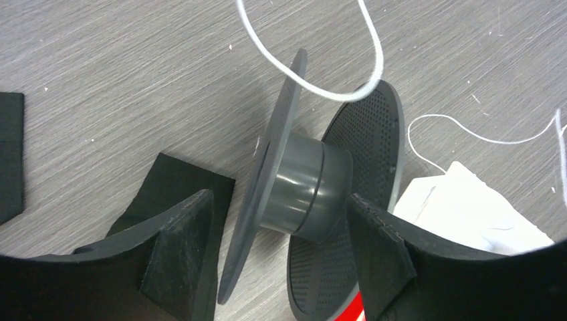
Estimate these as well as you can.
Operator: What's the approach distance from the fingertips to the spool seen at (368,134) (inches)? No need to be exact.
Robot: 2 in.
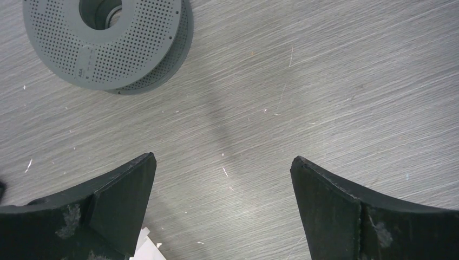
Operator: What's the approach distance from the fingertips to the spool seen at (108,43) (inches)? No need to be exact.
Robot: 7 in.
